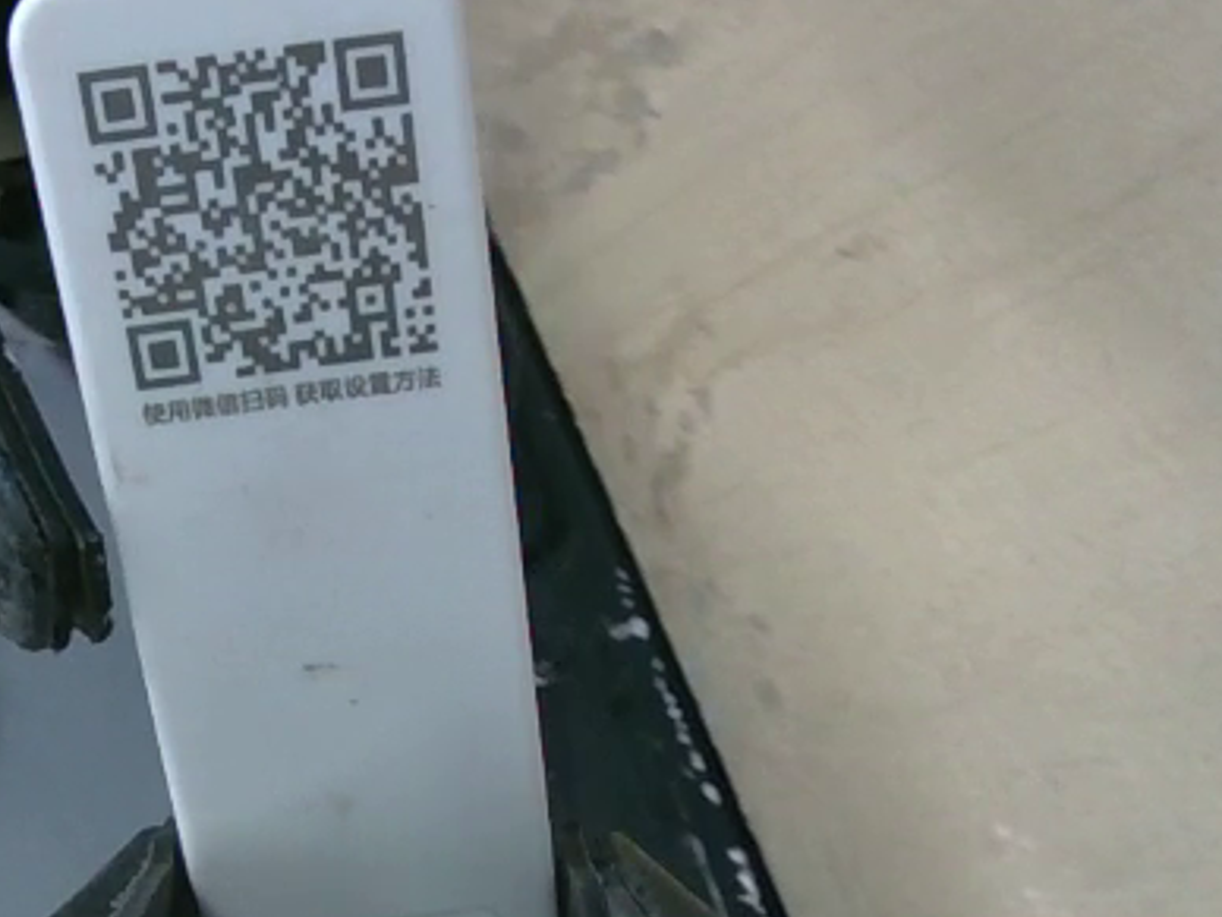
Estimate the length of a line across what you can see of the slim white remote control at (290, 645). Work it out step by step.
Real span ≈ 3.4 cm
Endpoints: (143, 663), (528, 617)
Apparent span = √((528 - 143)² + (663 - 617)²) = 388 px
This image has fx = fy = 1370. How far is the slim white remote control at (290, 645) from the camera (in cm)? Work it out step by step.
Depth = focal length × real span / apparent span = 1370 × 3.4 / 388 = 12.0 cm
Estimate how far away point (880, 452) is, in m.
0.323
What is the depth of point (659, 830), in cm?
33.7
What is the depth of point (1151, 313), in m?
0.282
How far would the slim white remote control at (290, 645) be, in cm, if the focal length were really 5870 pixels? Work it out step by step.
Depth = focal length × real span / apparent span = 5870 × 3.4 / 388 = 51.4 cm
